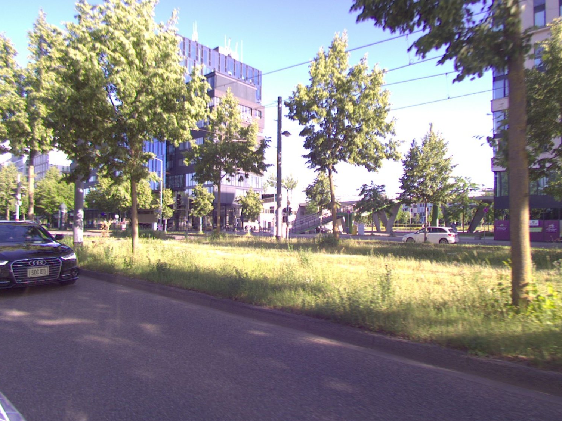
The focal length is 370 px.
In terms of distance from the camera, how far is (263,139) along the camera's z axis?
24.3 meters

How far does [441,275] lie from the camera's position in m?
8.92

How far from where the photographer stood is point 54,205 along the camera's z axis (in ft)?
251

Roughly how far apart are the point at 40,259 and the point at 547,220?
39215mm

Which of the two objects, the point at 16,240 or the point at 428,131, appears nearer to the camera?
the point at 16,240

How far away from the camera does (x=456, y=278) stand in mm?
8354

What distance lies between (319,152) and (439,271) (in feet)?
39.1

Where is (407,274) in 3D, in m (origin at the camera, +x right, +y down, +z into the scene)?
(3.12, 1.55, 9.13)

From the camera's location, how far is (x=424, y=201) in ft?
95.8

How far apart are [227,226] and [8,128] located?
54.5 meters

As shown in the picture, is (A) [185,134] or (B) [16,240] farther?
(A) [185,134]

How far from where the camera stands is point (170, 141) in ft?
40.4

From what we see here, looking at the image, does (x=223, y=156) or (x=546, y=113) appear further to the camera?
(x=223, y=156)

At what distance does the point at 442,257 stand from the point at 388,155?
7.99 metres

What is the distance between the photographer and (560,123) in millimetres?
12446

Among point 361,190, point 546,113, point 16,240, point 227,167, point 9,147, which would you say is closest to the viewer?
point 16,240

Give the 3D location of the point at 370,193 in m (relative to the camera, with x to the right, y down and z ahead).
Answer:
(11.63, -2.11, 47.95)

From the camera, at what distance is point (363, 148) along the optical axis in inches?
814

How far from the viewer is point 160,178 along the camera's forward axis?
12675 millimetres

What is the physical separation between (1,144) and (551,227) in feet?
133

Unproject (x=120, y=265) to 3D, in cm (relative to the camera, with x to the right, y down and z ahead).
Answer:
(-409, 138, 964)

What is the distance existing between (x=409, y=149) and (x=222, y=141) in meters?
14.6

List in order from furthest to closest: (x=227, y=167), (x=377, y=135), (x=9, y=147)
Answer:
(x=227, y=167) > (x=377, y=135) > (x=9, y=147)
